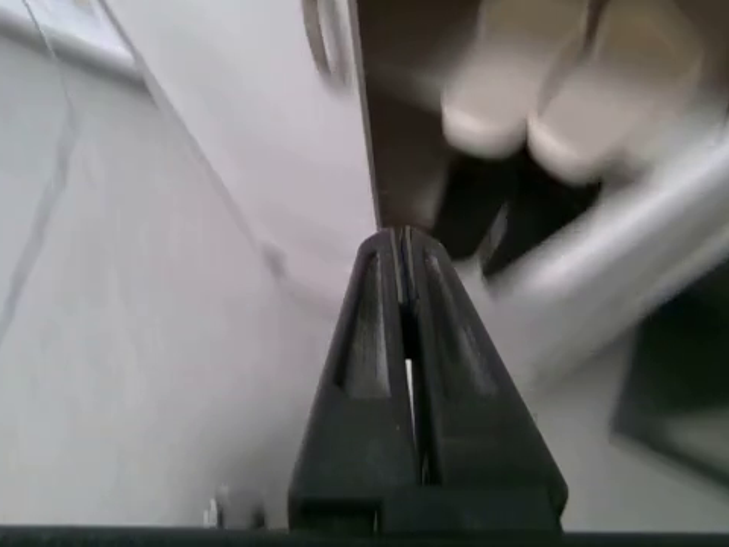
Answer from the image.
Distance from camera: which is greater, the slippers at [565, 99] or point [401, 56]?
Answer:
Point [401, 56]
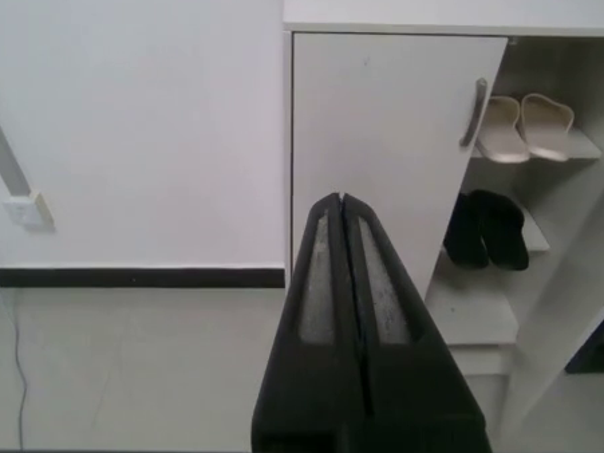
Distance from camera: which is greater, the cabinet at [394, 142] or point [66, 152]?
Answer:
Point [66, 152]
